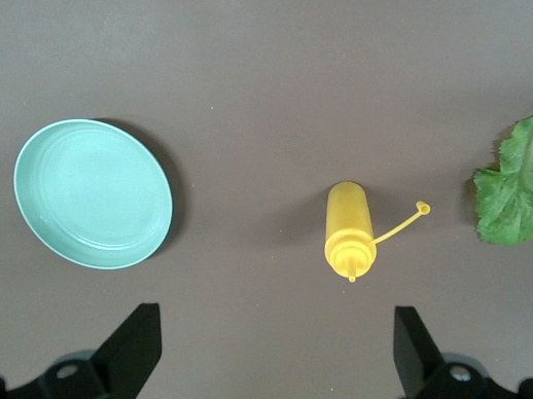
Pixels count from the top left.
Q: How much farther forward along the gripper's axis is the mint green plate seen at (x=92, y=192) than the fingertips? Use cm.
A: 34.6 centimetres forward.
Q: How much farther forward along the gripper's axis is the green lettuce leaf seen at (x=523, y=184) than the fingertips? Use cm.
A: 30.5 centimetres forward.
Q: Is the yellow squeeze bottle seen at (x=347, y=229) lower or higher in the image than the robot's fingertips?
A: The yellow squeeze bottle seen at (x=347, y=229) is higher in the image.
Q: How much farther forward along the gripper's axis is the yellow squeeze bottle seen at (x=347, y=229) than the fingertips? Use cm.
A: 20.0 centimetres forward.
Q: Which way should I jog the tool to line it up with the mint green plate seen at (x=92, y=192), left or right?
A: I'm going with left.
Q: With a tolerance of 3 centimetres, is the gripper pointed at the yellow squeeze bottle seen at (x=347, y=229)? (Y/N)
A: N
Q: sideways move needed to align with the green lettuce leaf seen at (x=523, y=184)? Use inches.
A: Probably 10.6 inches to the right.
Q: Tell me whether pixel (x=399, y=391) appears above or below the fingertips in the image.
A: Pixel (x=399, y=391) appears below the fingertips in the image.
